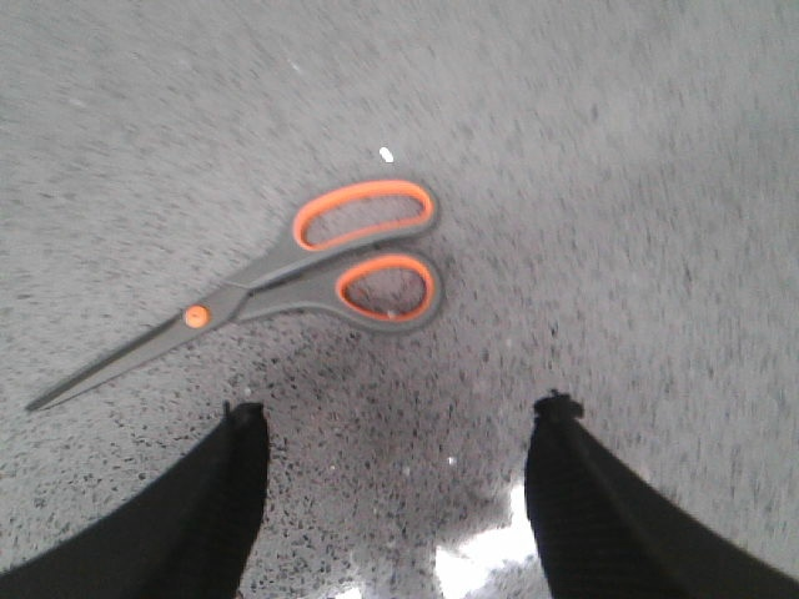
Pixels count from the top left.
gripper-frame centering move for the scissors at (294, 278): 46 millimeters left and 29 millimeters down
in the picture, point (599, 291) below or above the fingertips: above
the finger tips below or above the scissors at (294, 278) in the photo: below
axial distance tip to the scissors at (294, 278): 167 millimeters
